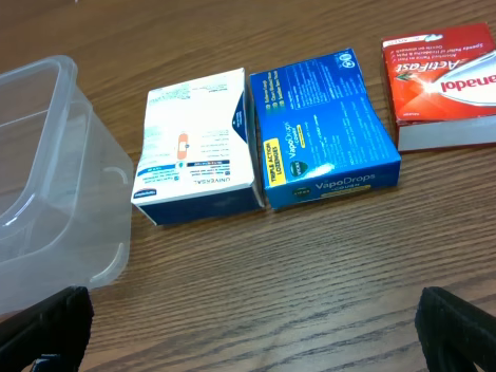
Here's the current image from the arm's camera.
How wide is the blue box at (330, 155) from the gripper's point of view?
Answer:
From the image, the width of the blue box at (330, 155) is estimated at 0.073 m.
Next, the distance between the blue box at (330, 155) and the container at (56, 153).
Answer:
Measured point to point, the blue box at (330, 155) and the container at (56, 153) are 0.151 m apart.
